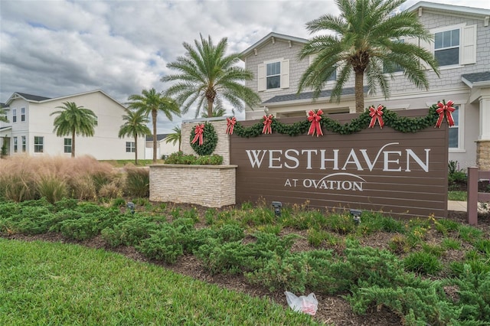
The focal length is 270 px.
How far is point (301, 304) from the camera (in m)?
2.578
